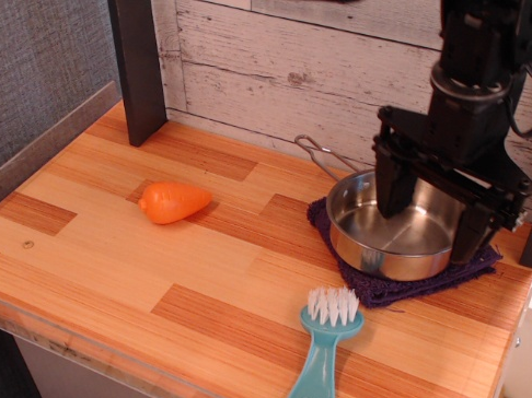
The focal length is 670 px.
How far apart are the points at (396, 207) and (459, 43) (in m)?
0.13
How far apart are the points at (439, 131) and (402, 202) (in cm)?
7.9
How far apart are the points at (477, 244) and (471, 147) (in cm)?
5.7
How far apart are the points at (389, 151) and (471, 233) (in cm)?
6.8
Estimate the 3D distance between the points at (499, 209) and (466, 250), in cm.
3.5
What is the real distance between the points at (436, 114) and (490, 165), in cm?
4.1
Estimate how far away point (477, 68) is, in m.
0.32
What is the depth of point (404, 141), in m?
0.40
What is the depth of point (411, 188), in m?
0.43
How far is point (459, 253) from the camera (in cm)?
39.3
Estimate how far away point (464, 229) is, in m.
0.38
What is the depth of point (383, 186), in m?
0.41
